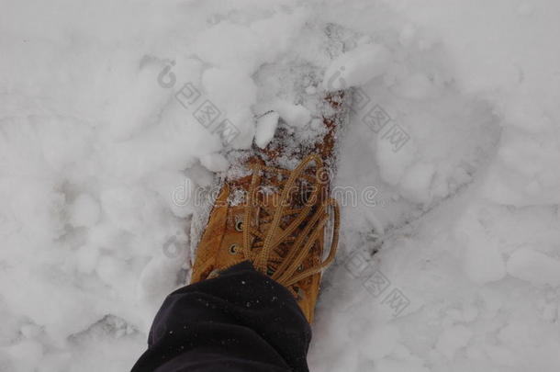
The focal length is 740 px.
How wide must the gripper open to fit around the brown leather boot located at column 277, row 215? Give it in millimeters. roughly 112 millimeters
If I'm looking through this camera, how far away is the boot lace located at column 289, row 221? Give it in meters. Approximately 0.657 meters.
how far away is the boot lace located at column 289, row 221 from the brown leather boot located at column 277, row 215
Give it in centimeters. 3.3 centimeters or so.
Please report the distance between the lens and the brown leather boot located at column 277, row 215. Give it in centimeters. Approximately 62.7 centimeters.
